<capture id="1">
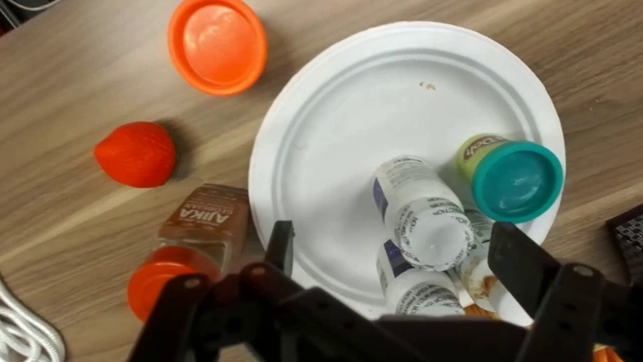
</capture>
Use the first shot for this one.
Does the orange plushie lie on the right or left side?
left
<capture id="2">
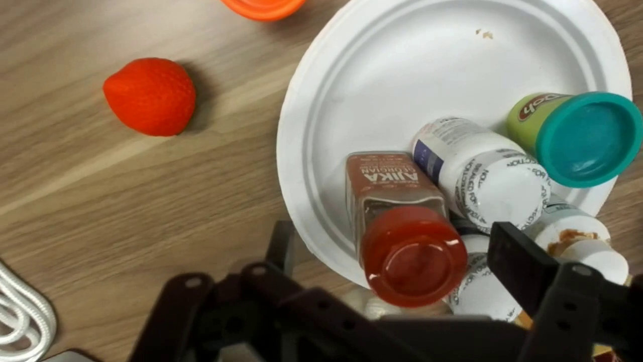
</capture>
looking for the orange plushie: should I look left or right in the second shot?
left
